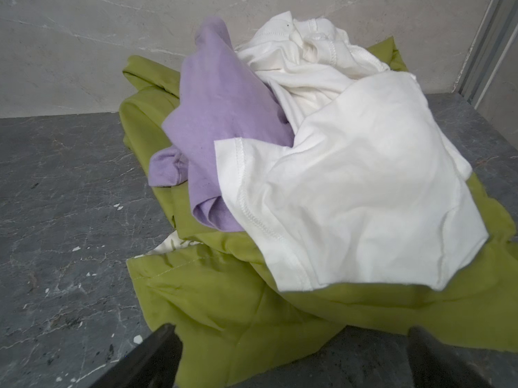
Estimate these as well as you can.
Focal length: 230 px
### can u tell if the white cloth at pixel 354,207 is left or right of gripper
right

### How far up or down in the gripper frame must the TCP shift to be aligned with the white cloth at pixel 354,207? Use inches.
up by 0.6 inches

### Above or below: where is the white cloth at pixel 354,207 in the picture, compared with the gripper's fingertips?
above

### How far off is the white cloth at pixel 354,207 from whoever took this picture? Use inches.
6.0 inches

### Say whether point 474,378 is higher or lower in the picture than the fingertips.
lower

